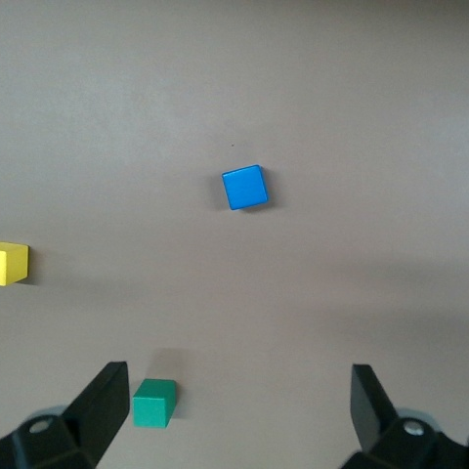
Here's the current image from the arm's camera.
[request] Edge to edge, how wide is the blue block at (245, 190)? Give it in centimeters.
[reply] Around 5.2 cm
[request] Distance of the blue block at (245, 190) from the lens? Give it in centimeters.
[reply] Around 48.9 cm
